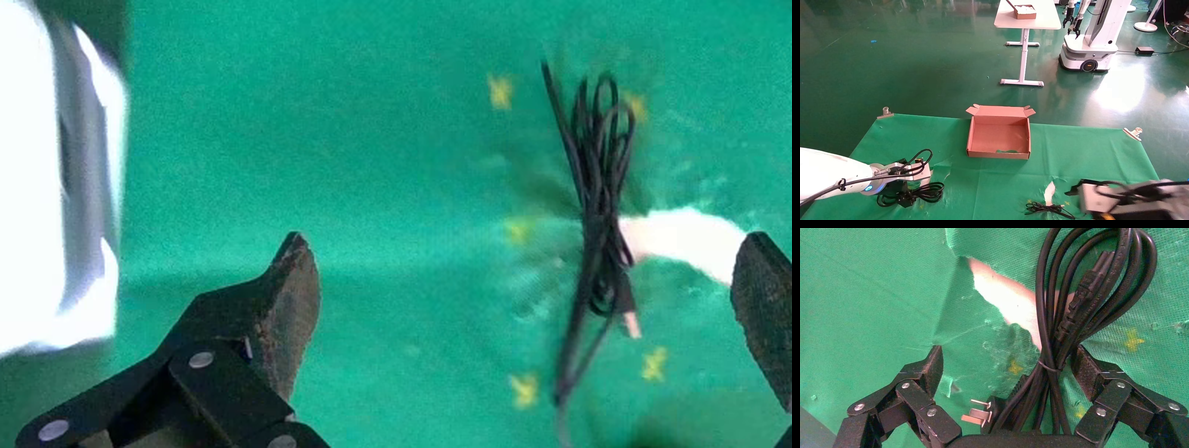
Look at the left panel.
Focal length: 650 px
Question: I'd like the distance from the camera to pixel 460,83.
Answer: I'd say 29.8 centimetres.

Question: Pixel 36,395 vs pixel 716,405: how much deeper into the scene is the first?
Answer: About 4.3 centimetres.

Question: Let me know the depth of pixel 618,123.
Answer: It's roughly 29.3 centimetres from the lens.

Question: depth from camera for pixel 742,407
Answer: It's 28.1 centimetres away.

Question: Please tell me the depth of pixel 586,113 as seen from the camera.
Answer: It's roughly 29.4 centimetres from the lens.

